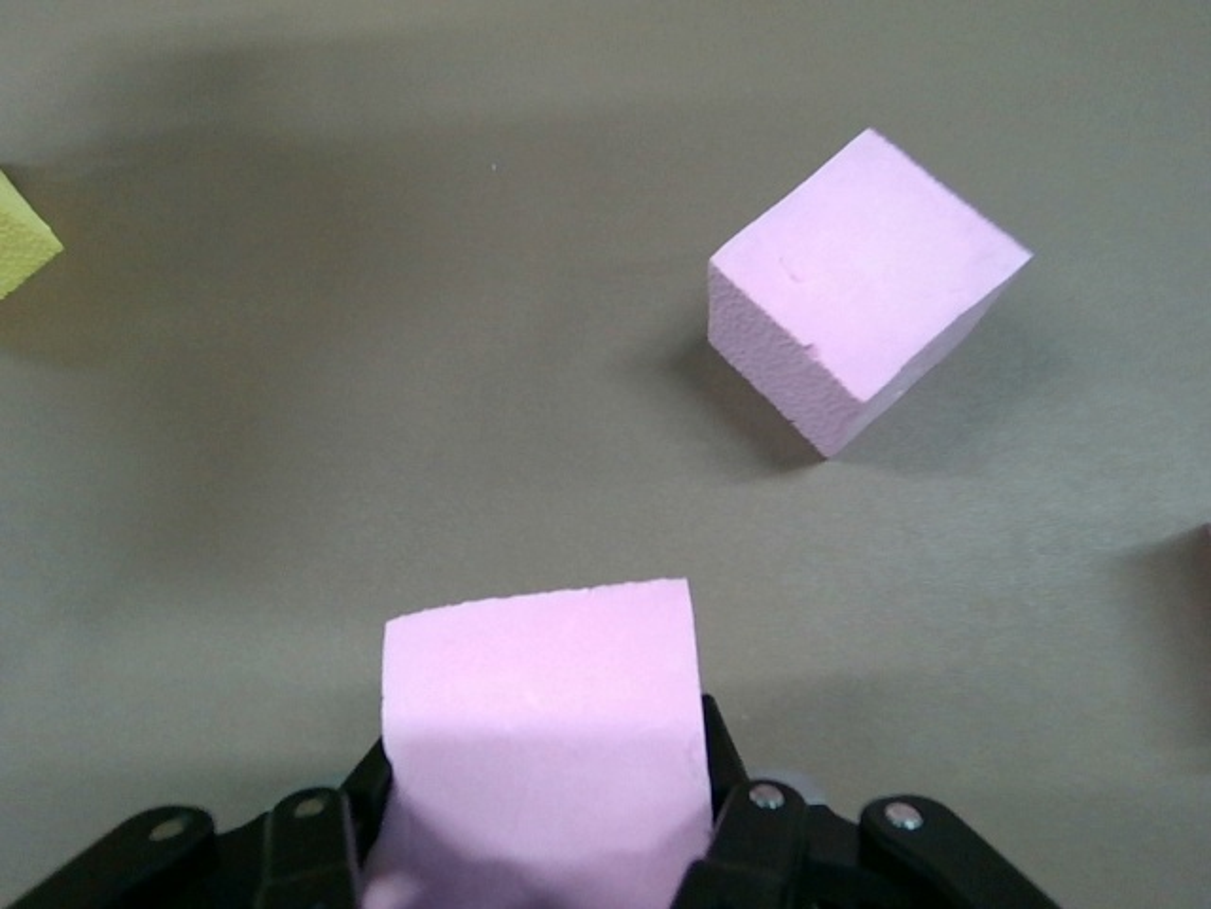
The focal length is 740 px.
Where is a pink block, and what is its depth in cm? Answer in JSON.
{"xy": [846, 292], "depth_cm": 19.9}
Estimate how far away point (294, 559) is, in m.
0.260
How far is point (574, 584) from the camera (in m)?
0.245
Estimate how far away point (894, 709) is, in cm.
22.4
